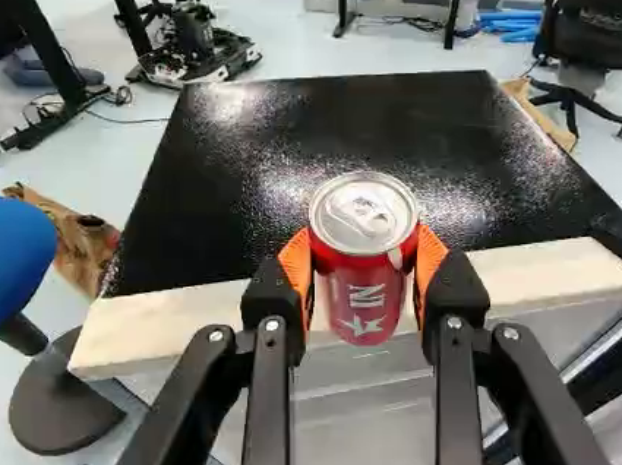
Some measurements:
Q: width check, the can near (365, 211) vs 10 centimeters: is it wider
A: No.
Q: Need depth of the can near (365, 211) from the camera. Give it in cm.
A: Looks like 16.5 centimeters.
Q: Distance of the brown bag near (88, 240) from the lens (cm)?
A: About 93.2 centimeters from the camera.
